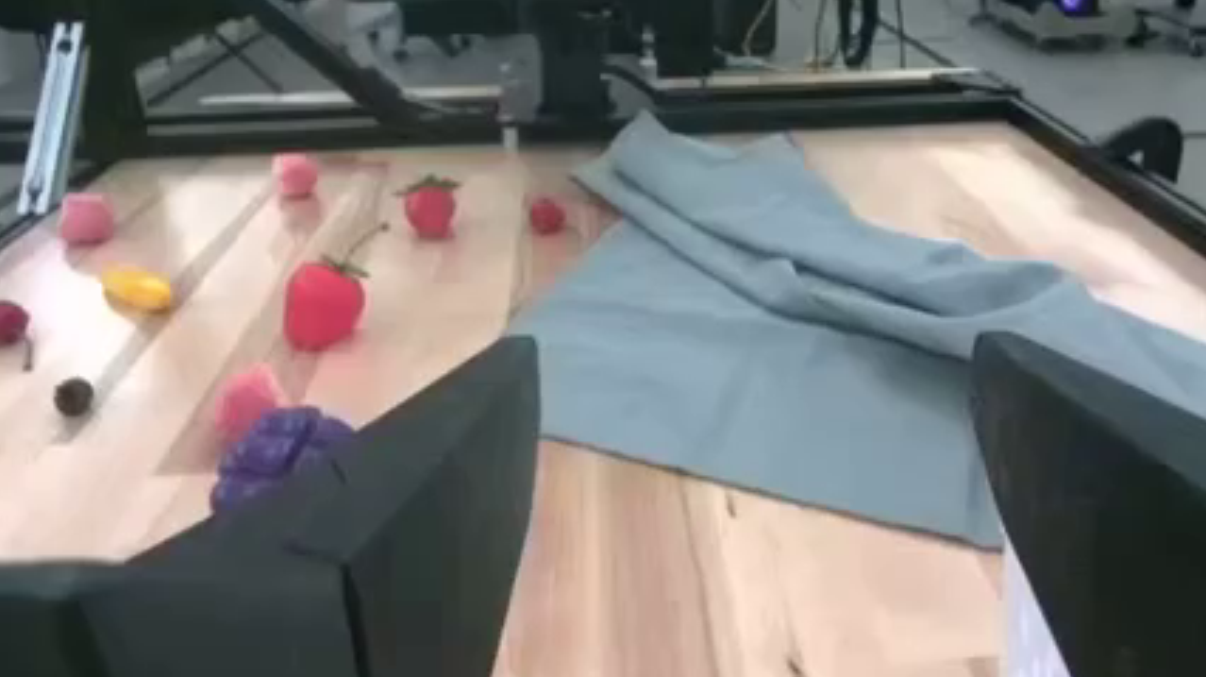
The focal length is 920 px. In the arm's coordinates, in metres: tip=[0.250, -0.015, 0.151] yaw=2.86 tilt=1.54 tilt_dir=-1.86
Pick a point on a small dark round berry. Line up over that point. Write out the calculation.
Small dark round berry: pixel (75, 392)
Spot straight below the gripper: below the image
Gap right in the image: about -0.267 m
Gap up in the image: about 0.247 m
Image right, in the arm's axes = (cos(yaw), sin(yaw)) = (cos(2.86), sin(2.86)) = (-0.961, 0.278)
Image up, in the arm's axes = (-sin(yaw), cos(yaw)) = (-0.278, -0.961)
Move = gap right * image right + gap up * image up = -0.267 * (-0.961, 0.278) + 0.247 * (-0.278, -0.961) = (0.188, -0.312) m
New position = tip + move = (0.250, -0.015) + (0.188, -0.312) = (0.438, -0.327) m
Distance to move = sqrt(0.188^2 + (-0.312)^2) = 0.364 m
Lined up before moving (within 0.02 m)? 0.364 >= 0.02, so no
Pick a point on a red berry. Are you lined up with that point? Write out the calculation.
Red berry: pixel (324, 293)
Spot straight below the gripper: below the image
Gap right in the image: about -0.174 m
Gap up in the image: about 0.306 m
Image right, in the arm's axes = (cos(yaw), sin(yaw)) = (cos(2.86), sin(2.86)) = (-0.961, 0.278)
Image up, in the arm's axes = (-sin(yaw), cos(yaw)) = (-0.278, -0.961)
Move = gap right * image right + gap up * image up = -0.174 * (-0.961, 0.278) + 0.306 * (-0.278, -0.961) = (0.082, -0.342) m
New position = tip + move = (0.250, -0.015) + (0.082, -0.342) = (0.332, -0.357) m
Distance to move = sqrt(0.082^2 + (-0.342)^2) = 0.352 m
Lined up (within 0.02 m)? 0.352 >= 0.02, so no
